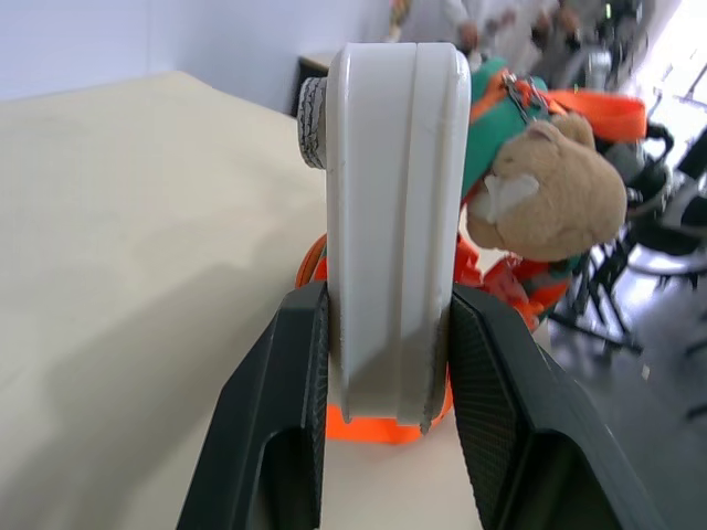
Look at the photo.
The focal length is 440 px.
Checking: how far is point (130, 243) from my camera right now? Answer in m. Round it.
0.36 m
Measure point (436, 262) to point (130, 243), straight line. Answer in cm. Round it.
34 cm
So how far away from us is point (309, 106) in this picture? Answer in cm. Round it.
10 cm
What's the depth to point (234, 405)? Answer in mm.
61 mm
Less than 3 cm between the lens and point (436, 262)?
nope
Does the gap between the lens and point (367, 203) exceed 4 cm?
yep
